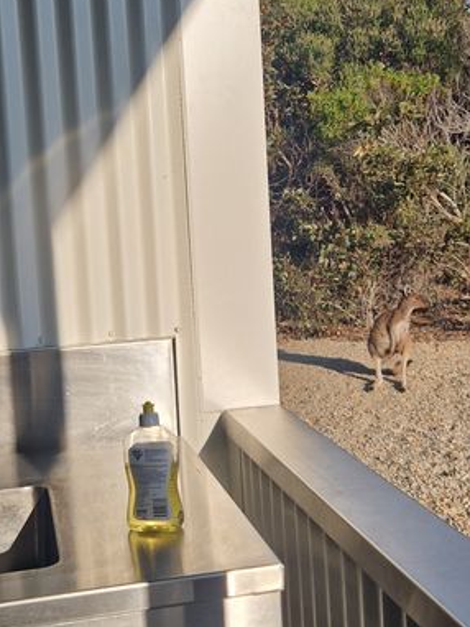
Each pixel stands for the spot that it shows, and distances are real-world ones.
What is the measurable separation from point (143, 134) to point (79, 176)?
0.49 ft

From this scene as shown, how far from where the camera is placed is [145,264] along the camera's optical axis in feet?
6.00

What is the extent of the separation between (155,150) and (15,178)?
0.27 m

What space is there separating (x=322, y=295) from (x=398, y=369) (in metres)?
1.40

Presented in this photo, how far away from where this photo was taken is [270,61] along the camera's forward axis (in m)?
8.11

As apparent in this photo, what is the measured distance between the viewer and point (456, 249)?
7.33 metres

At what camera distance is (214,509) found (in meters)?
1.27

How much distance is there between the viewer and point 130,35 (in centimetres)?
177

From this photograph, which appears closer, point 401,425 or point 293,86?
point 401,425

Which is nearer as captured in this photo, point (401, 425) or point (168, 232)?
point (168, 232)

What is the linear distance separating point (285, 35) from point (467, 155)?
6.60 ft

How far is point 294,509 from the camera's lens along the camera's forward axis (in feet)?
4.77

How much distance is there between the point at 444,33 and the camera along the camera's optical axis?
26.5ft

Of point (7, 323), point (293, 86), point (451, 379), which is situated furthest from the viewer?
point (293, 86)

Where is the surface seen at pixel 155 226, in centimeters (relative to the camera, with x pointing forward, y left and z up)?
(182, 15, 17)

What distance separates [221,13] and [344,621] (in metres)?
1.12

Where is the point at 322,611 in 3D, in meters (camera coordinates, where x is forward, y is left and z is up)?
(1.35, -0.12, -0.41)

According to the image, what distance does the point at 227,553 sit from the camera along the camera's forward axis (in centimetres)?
111

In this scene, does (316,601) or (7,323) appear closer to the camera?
(316,601)

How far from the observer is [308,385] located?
6436 mm

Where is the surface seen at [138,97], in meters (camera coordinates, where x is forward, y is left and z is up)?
(1.78, 0.18, 0.41)

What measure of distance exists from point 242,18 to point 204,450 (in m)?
0.85

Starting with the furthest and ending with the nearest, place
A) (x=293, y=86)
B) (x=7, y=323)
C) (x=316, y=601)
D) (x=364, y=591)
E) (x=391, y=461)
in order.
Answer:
(x=293, y=86), (x=391, y=461), (x=7, y=323), (x=316, y=601), (x=364, y=591)
